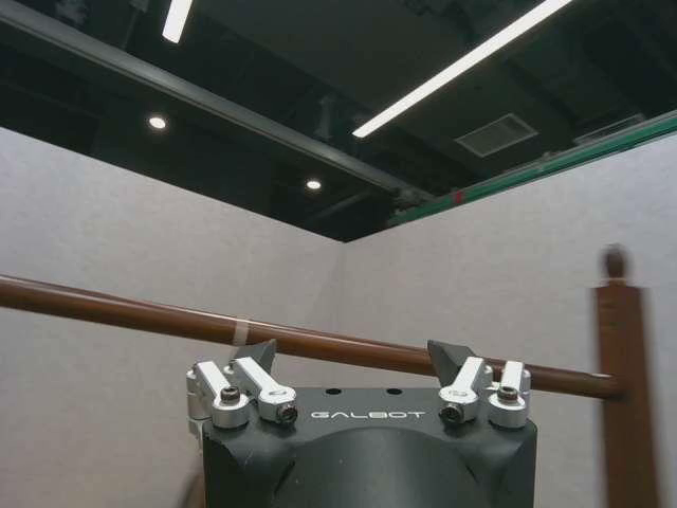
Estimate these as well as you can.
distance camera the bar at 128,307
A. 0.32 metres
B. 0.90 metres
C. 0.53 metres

A

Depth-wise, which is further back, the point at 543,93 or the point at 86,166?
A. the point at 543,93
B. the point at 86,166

A

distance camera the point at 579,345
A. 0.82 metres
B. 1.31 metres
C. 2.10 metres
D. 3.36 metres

B

